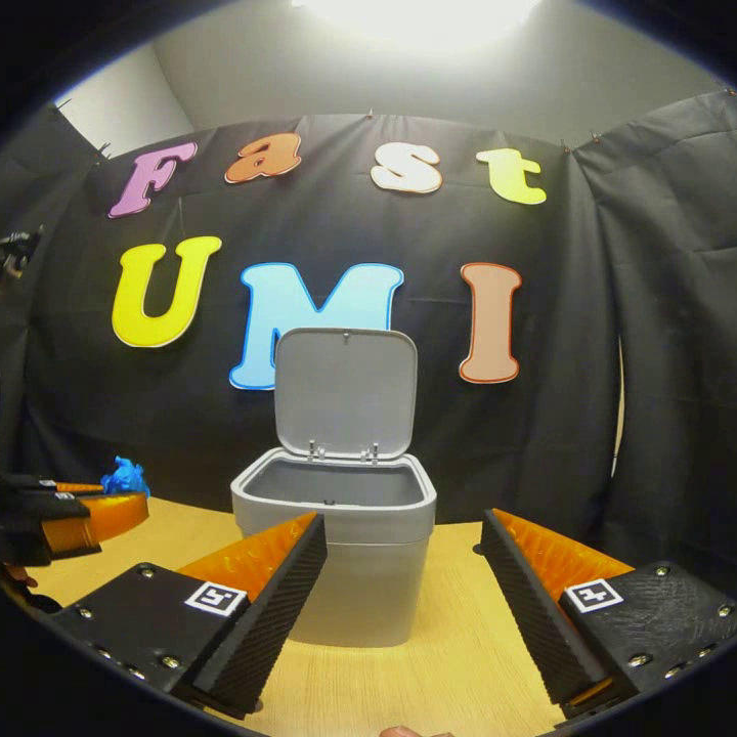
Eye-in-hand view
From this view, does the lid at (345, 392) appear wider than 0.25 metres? Nope
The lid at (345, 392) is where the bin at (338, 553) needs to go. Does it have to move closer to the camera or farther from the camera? farther
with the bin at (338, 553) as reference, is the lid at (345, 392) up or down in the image up
